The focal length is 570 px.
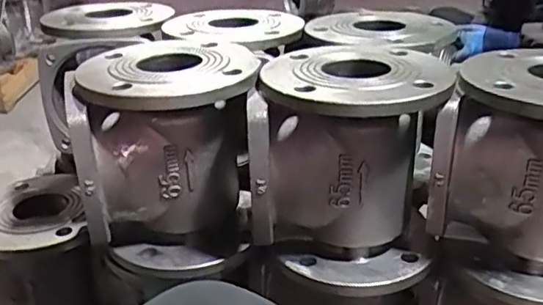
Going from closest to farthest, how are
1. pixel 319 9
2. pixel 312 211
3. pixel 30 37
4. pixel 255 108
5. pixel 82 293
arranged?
pixel 255 108 → pixel 312 211 → pixel 82 293 → pixel 319 9 → pixel 30 37

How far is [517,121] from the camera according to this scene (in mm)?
535

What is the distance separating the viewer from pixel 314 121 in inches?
20.76

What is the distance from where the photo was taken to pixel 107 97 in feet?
1.674

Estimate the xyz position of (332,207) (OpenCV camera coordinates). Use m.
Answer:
(0.061, 0.055, 0.570)

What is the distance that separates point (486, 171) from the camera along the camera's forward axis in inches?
22.77

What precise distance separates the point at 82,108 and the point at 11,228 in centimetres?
25.7

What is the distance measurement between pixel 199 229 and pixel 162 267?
0.187ft

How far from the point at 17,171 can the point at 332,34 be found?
1.634 metres

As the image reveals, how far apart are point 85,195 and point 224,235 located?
167 millimetres

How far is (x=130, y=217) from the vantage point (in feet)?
1.927

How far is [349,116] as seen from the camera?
508 millimetres

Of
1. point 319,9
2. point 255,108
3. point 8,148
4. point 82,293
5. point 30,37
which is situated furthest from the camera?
point 30,37

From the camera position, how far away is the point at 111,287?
0.717m

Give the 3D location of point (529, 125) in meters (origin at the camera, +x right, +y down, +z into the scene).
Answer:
(0.240, -0.026, 0.533)

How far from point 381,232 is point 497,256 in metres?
0.125

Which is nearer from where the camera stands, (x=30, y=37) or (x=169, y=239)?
(x=169, y=239)

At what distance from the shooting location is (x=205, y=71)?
56.6 centimetres

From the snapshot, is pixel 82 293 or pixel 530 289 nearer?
pixel 530 289

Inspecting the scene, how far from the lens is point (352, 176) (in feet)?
1.778

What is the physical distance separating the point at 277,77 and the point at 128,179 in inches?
6.93

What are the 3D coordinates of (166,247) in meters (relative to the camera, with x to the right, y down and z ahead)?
(-0.111, 0.100, 0.605)

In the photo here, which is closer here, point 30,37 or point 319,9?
point 319,9
